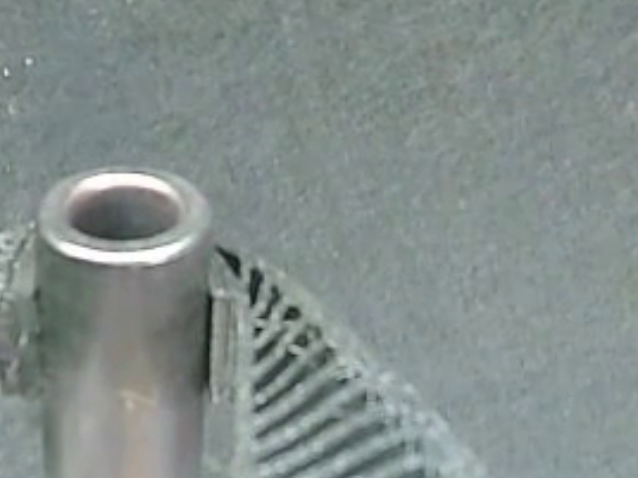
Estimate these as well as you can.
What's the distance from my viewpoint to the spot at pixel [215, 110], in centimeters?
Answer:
25.0
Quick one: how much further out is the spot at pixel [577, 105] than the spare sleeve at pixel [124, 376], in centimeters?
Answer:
16.0
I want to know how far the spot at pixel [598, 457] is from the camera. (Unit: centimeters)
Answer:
30.0
